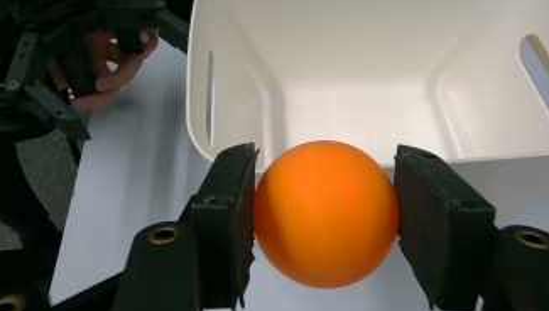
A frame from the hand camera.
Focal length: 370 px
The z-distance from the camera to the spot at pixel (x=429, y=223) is 76 mm.
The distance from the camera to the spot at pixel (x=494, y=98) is 332 mm.
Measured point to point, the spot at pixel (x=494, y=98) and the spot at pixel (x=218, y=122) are 253 mm apart.
